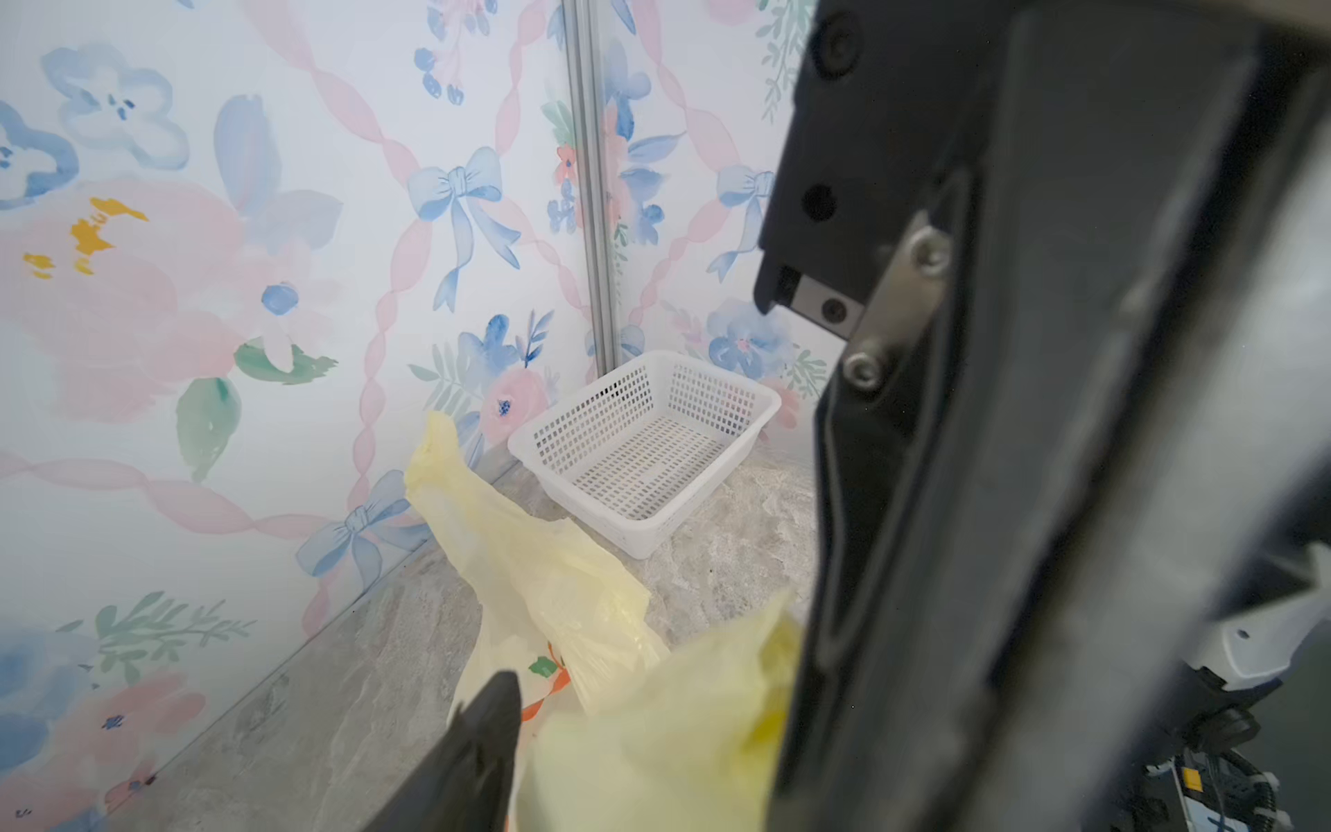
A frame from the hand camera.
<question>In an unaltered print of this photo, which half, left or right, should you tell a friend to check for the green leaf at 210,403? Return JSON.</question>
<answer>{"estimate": "left"}</answer>
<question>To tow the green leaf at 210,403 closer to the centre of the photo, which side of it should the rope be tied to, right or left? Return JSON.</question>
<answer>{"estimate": "right"}</answer>
